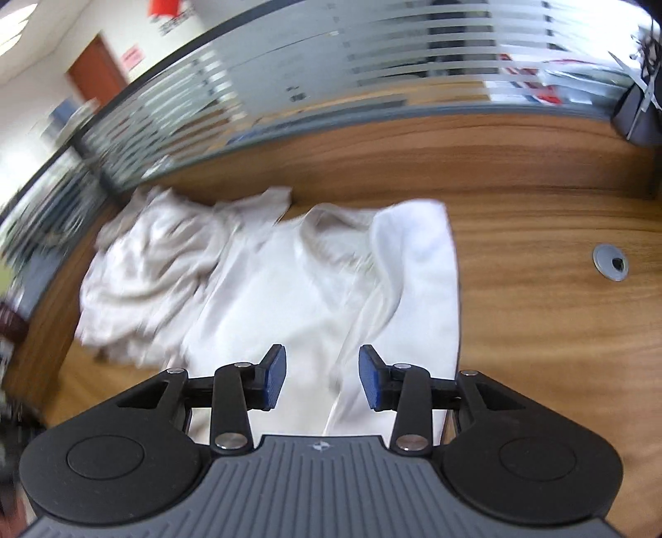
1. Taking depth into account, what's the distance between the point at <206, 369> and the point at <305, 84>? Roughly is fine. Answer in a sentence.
The point at <206, 369> and the point at <305, 84> sit about 424 millimeters from each other.
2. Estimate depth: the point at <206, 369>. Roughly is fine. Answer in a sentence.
The point at <206, 369> has a depth from the camera of 379 millimeters.
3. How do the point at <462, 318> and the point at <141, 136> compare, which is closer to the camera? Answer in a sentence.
From the camera's viewpoint, the closer of the point at <462, 318> and the point at <141, 136> is the point at <462, 318>.
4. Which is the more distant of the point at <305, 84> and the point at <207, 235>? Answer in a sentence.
Given the point at <305, 84> and the point at <207, 235>, the farther one from the lens is the point at <207, 235>.
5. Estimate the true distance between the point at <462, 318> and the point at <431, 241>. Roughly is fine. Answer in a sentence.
The 3D distance between the point at <462, 318> and the point at <431, 241> comes to 106 millimeters.
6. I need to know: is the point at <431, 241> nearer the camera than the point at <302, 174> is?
Yep
